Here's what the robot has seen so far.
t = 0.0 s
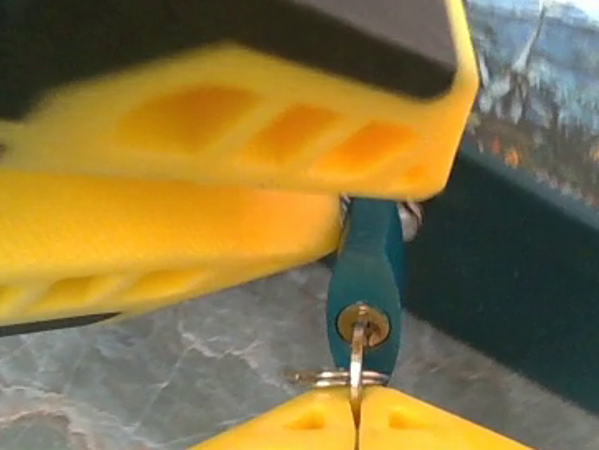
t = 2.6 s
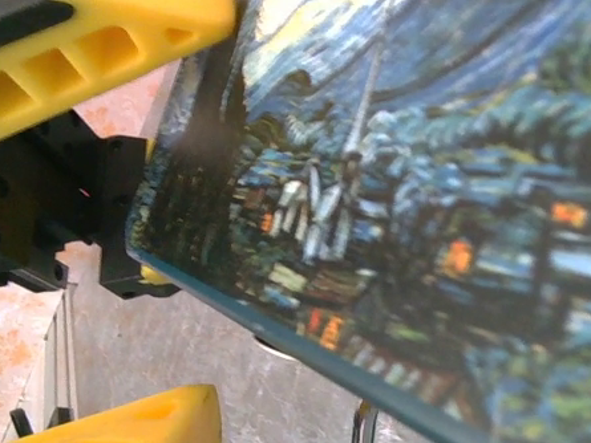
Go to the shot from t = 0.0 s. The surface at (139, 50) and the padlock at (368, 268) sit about 6.9 cm from each other.
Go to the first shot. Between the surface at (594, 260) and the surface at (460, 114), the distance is 6.4 cm.
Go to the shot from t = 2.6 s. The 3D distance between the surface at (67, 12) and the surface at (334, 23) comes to 5.1 cm.
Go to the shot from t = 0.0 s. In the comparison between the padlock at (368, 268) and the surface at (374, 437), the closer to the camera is the surface at (374, 437).
